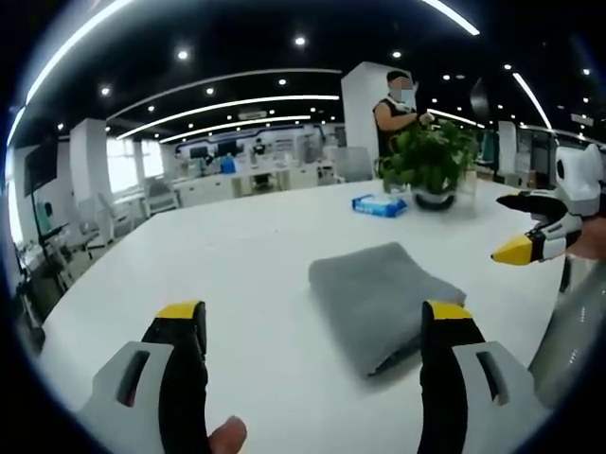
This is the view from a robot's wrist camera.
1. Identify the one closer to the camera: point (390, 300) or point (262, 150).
point (390, 300)
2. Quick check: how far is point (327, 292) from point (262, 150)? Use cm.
580.4
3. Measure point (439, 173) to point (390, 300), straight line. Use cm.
46.9
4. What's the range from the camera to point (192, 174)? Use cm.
471.3
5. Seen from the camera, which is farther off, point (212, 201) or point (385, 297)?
point (212, 201)
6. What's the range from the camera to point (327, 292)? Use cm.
24.2
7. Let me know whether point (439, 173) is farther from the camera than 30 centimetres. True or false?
True.
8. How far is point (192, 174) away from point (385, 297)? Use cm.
573.3
